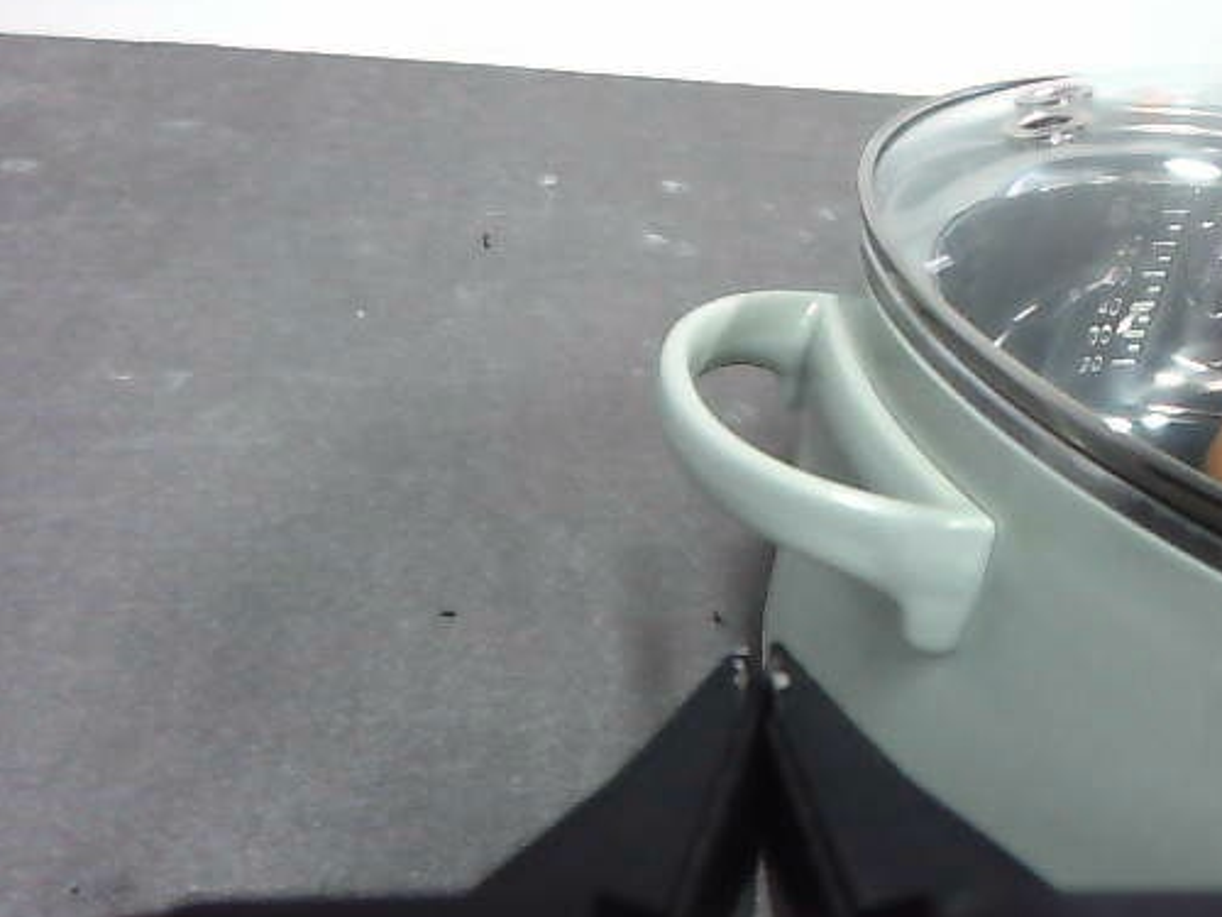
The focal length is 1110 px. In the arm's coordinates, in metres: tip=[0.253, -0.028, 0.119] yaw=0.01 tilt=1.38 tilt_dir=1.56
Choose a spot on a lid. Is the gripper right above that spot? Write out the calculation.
Lid: pixel (1123, 253)
Where the gripper would land: below the picture
Gap right in the picture ≈ 0.094 m
Gap up in the picture ≈ 0.169 m
Picture right, in the arm's axes = (cos(yaw), sin(yaw)) = (cos(0.01), sin(0.01)) = (1.000, 0.010)
Picture up, in the arm's axes = (-sin(yaw), cos(yaw)) = (-0.010, 1.000)
Move = gap right × picture right + gap up × picture up = 0.094 × (1.000, 0.010) + 0.169 × (-0.010, 1.000) = (0.092, 0.170) m
Target = tip + move = (0.253, -0.028) + (0.092, 0.170) = (0.345, 0.142) m
Length of the move = √(0.092² + 0.170²) = 0.193 m
Lined up (within 0.02 m)? 0.193 ≥ 0.02, so no
